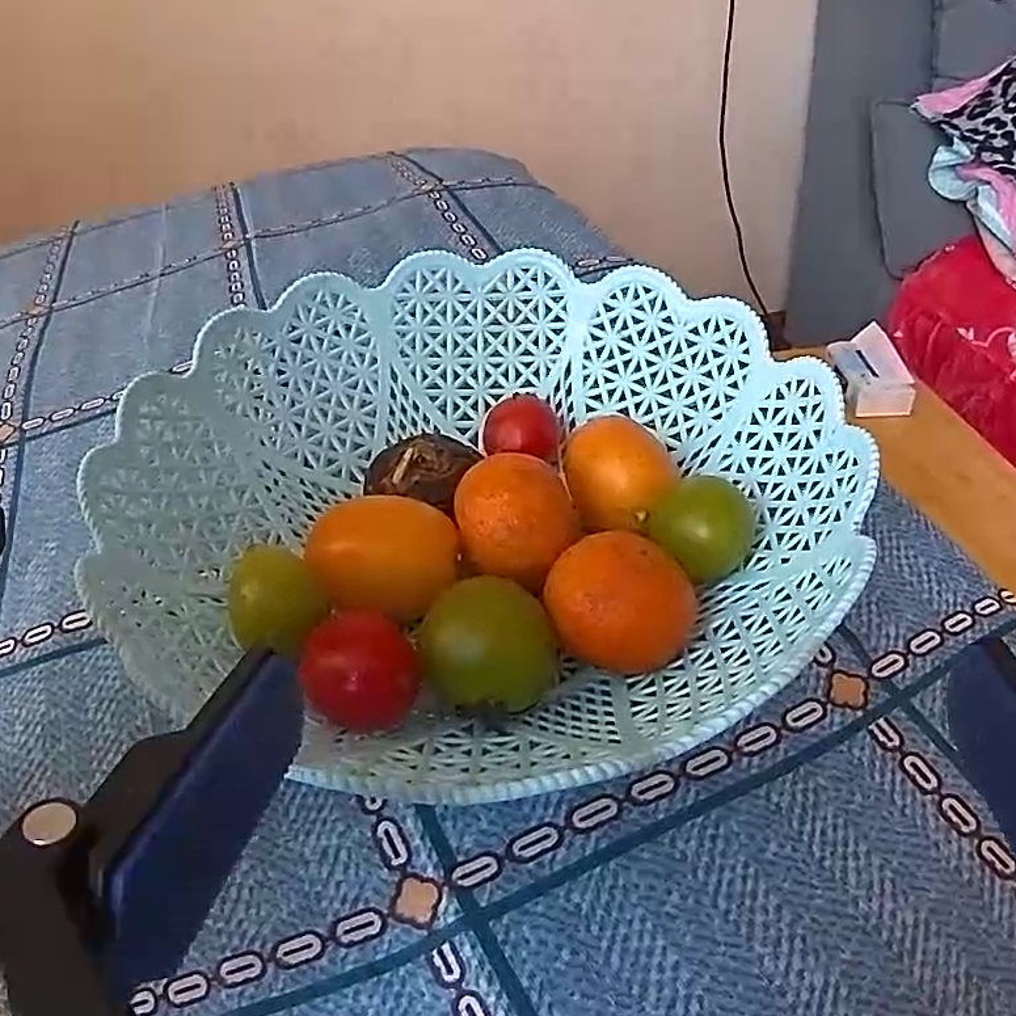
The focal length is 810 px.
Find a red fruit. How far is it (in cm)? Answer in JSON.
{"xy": [518, 426], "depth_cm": 26.9}
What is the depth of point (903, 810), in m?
0.179
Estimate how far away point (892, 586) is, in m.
0.241
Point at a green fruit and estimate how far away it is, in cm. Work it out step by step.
Pixel: (489, 652)
Endpoints: (416, 644), (557, 644)
Apparent span = 557 - 416 = 141 px
Actual span ≈ 3.5 cm
Distance = focal length * actual span / apparent span = 810 * 3.5 / 141 = 20.1 cm
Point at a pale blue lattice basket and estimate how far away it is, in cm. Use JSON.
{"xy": [227, 456], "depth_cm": 23.8}
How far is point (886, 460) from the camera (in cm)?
102.1
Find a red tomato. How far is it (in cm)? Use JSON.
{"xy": [358, 675], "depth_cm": 17.4}
